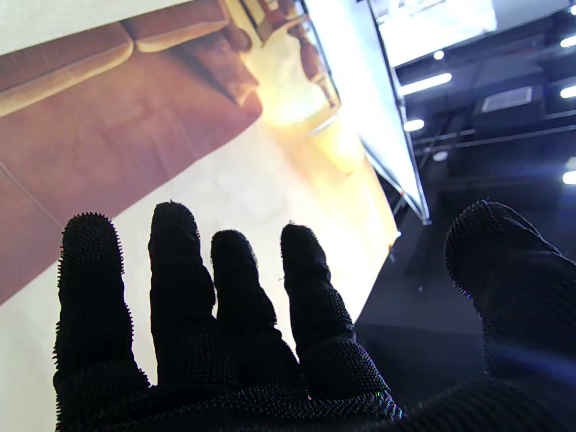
Prompt: In this image, which is closer: the surface at (184, 137) or the surface at (53, 21)?
Response: The surface at (53, 21).

Prompt: Judging by depth only, is the surface at (144, 290) nearer to the viewer than the surface at (552, 39)?
Response: Yep.

Prompt: Find the real distance, not the image one, between the surface at (281, 227) and the surface at (184, 137).
Response: 41.0 centimetres.

Prompt: How far is the surface at (144, 290) to the surface at (53, 21)?
Response: 57.0 centimetres.

Prompt: Tell me the distance between the surface at (133, 132) and the surface at (552, 39).
Response: 374.2 centimetres.

Prompt: Which sits closer to the camera, the surface at (5, 407) or the surface at (281, 227), in this frame?
Response: The surface at (5, 407).

Prompt: Where along the depth axis is the surface at (133, 132), counting from the camera?
Response: 74.8 centimetres.

